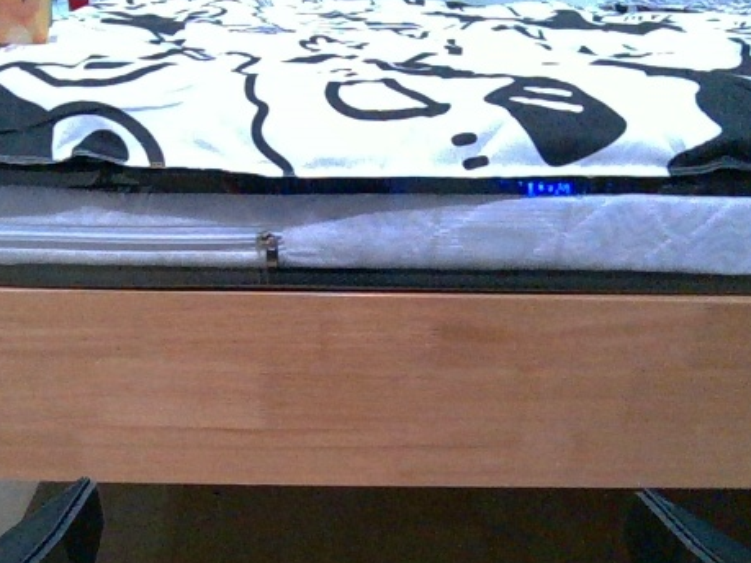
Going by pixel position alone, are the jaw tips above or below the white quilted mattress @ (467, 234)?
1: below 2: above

1

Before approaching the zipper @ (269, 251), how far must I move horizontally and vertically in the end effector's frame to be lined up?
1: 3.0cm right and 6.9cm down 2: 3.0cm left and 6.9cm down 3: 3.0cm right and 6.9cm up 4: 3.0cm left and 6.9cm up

2

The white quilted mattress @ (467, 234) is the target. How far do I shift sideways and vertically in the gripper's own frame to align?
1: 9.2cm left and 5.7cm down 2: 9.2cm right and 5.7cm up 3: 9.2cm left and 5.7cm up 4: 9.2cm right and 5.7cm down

4

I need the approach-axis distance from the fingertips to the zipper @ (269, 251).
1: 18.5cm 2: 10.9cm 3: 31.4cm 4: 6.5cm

3

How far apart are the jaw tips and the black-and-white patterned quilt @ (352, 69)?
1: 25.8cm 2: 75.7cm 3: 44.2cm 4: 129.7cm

3

